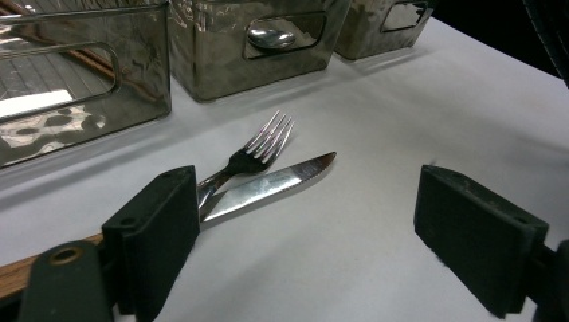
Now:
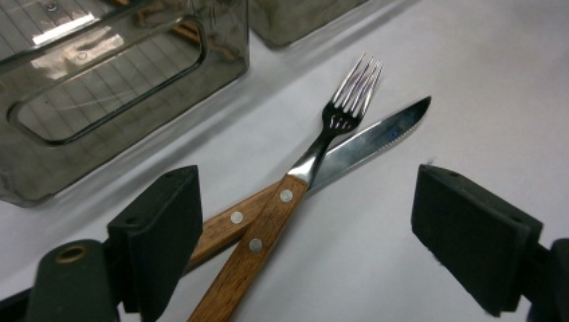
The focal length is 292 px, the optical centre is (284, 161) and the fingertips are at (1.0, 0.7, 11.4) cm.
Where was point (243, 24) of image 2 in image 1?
[164, 69]
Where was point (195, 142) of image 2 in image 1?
[95, 169]
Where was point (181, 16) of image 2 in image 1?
[92, 41]
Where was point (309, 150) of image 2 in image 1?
[205, 187]
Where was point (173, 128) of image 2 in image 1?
[76, 153]
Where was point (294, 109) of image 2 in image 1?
[206, 151]
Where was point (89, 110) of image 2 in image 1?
out of view
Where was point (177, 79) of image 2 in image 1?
[85, 102]
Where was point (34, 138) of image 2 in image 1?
out of view
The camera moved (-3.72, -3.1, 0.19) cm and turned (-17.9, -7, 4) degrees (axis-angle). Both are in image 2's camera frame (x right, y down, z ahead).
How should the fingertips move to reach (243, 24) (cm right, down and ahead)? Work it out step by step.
In image 1: (164, 69)
Lens distortion: small
Without the rotation = (164, 69) rotated by (17.9, 7, -4) degrees = (179, -30)
Parallax in x = 179 − 243 = -64 px
Pixels from centre = 179 − 284 = -105 px
Depth = (focal length × move right − pixels from centre × move ahead) / parallax = (292 × (-3.72) − (-105) × 0.19) / (-64) = (-1086.24 − (-19.95)) / (-64) = -1066.29 / (-64) = 16.7 cm
Right of the camera = (x − centre x) × depth / focal length = (243 − 284) × 16.7 / 292 = -2.3 cm
Down from the camera = (y − centre y) × depth / focal length = (24 − 161) × 16.7 / 292 = -7.8 cm
Offset = (right, down, depth) − fingertips = (-2.3, -7.8, 16.7) − (1.0, 0.7, 11.4) = (-3.3, -8.5, 5.3) cm
Between the fingers? no
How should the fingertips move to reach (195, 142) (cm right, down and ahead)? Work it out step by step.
In image 1: (95, 169)
Lens distortion: small
Without the rotation = (95, 169) rotated by (17.9, 7, -4) degrees = (135, 90)
Parallax in x = 135 − 195 = -60 px
Pixels from centre = 135 − 284 = -149 px
Depth = (focal length × move right − pixels from centre × move ahead) / parallax = (292 × (-3.72) − (-149) × 0.19) / (-60) = (-1086.24 − (-28.31)) / (-60) = -1057.93 / (-60) = 17.6 cm
Right of the camera = (x − centre x) × depth / focal length = (195 − 284) × 17.6 / 292 = -5.4 cm
Down from the camera = (y − centre y) × depth / focal length = (142 − 161) × 17.6 / 292 = -1.1 cm
Offset = (right, down, depth) − fingertips = (-5.4, -1.1, 17.6) − (1.0, 0.7, 11.4) = (-6.4, -1.8, 6.2) cm
Between the fingers? no
